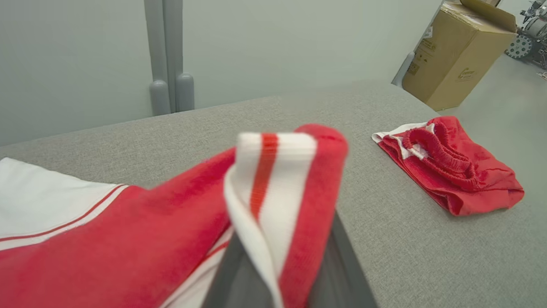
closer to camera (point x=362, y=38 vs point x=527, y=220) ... Point x=527, y=220
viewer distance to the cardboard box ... 90.7 cm
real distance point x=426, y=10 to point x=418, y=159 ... 77.6 cm
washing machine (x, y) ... Washing machine not found
